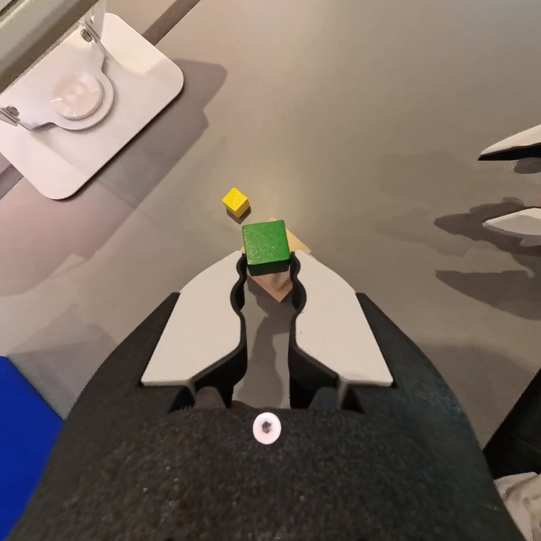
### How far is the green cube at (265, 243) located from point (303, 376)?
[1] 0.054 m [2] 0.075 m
2

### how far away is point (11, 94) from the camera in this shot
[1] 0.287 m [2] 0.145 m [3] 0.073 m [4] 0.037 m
1

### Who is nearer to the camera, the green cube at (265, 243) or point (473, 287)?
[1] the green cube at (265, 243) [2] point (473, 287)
1

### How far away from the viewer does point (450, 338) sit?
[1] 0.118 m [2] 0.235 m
2

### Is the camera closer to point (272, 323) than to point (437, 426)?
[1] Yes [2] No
2

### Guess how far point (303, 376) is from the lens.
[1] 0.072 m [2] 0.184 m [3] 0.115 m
1

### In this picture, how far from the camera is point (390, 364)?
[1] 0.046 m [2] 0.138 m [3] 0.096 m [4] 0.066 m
4

